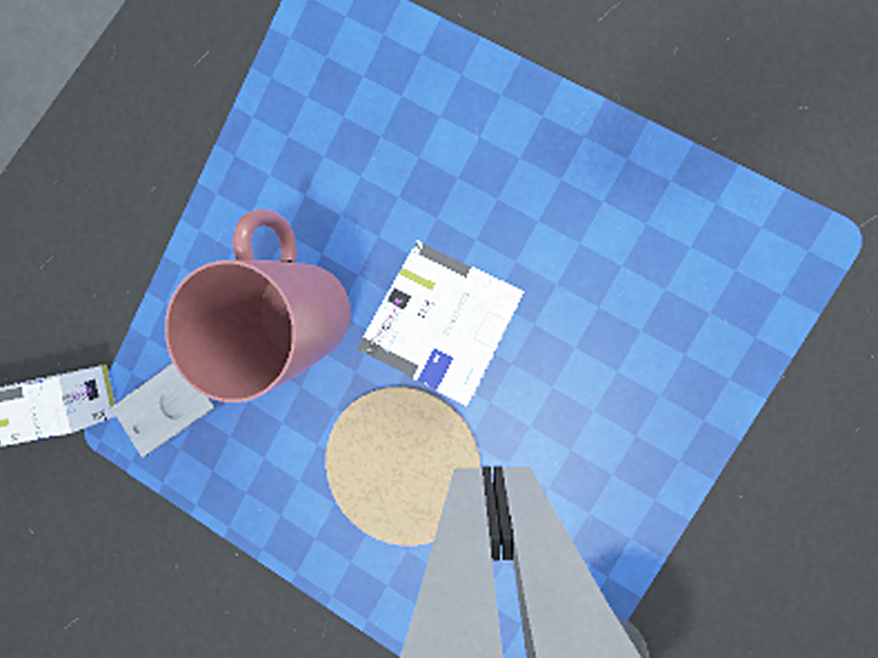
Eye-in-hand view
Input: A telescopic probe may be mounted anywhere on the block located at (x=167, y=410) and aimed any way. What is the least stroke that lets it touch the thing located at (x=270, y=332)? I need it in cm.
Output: 4.5 centimetres
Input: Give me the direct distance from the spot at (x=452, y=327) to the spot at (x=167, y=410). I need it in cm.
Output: 20.3 centimetres
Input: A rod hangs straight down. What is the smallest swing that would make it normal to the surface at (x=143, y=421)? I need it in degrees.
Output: 2 degrees
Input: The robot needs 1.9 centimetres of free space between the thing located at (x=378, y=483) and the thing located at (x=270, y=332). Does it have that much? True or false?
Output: true
